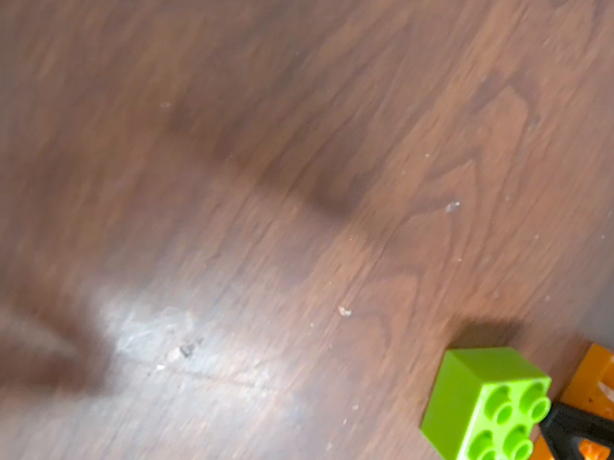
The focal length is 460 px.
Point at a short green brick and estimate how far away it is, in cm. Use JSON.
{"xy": [491, 391], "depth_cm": 15.4}
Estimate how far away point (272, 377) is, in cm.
14.0
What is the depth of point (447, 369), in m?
0.166
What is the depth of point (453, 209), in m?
0.147
